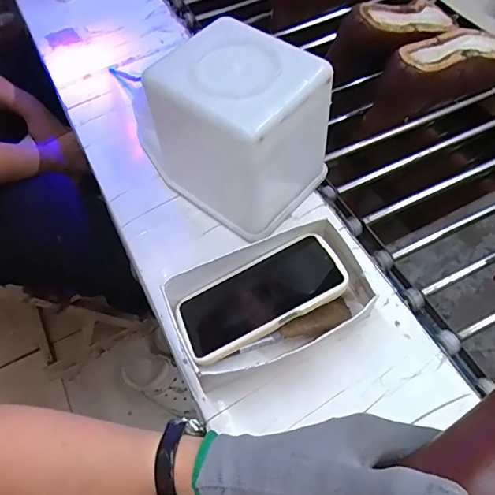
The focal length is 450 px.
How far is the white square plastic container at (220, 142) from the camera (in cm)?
49.4
